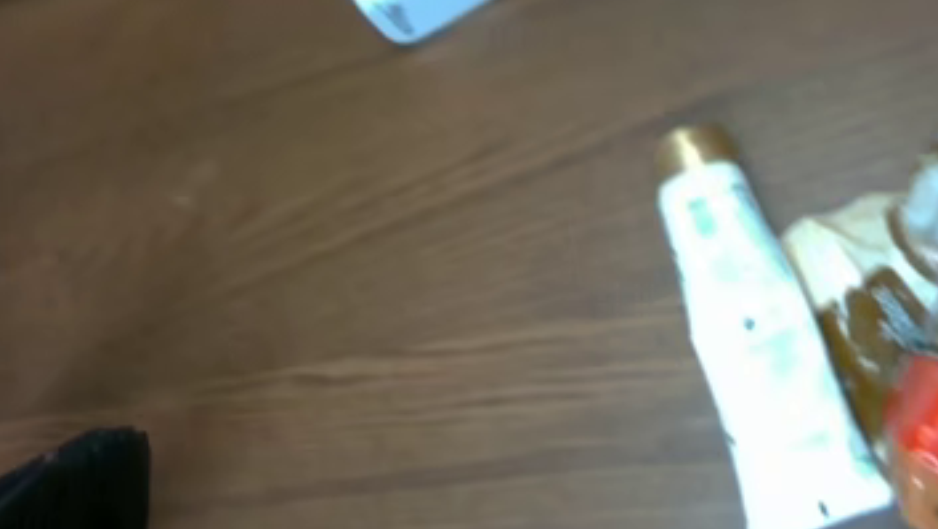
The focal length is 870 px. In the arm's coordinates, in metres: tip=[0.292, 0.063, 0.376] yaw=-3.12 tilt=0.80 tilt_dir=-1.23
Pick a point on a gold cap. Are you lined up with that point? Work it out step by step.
Gold cap: at (694, 147)
Where the gripper would land if it went straight down: (792, 459)
Gap right in the picture ≈ -0.039 m
Gap up in the picture ≈ 0.160 m
Picture right, in the arm's axes = (cos(yaw), sin(yaw)) = (cos(-3.12), sin(-3.12)) = (-1.000, -0.022)
Picture up, in the arm's axes = (-sin(yaw), cos(yaw)) = (0.022, -1.000)
Move = gap right × picture right + gap up × picture up = -0.039 × (-1.000, -0.022) + 0.160 × (0.022, -1.000) = (0.043, -0.159) m
Target = tip + move = (0.292, 0.063) + (0.043, -0.159) = (0.335, -0.096) m
Length of the move = √(0.043² + (-0.159)²) = 0.165 m
Lined up (within 0.02 m)? 0.165 ≥ 0.02, so no
